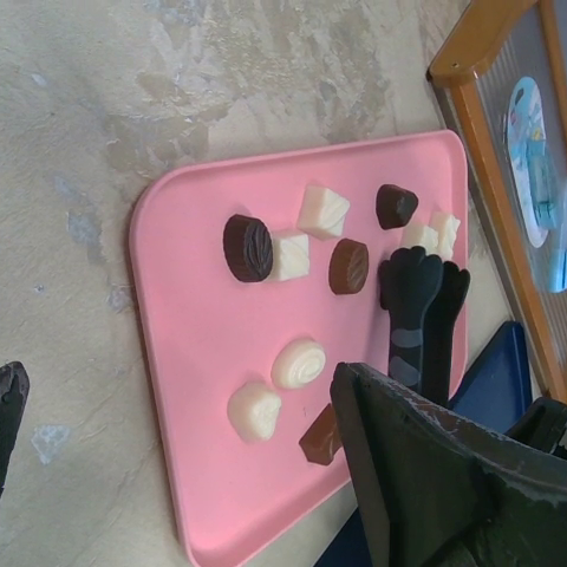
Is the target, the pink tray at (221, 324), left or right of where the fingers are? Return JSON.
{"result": "right"}
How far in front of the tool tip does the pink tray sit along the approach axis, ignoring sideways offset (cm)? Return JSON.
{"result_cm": 8.6}
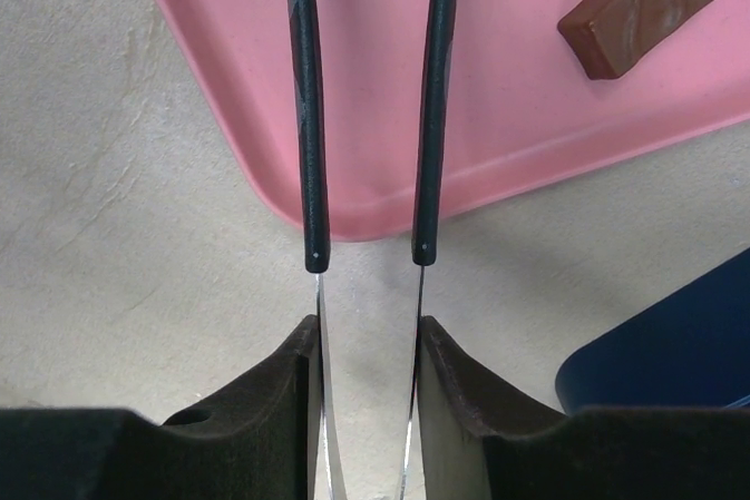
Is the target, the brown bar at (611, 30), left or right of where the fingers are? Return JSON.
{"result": "right"}
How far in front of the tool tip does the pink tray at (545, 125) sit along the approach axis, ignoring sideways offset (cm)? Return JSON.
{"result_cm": 4.9}
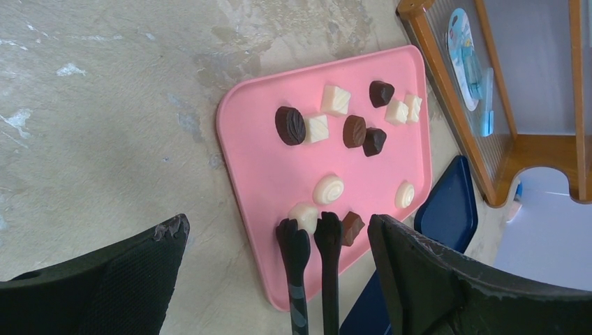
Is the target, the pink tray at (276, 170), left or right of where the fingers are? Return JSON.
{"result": "left"}
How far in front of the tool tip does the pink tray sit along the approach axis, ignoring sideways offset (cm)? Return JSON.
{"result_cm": 10.2}
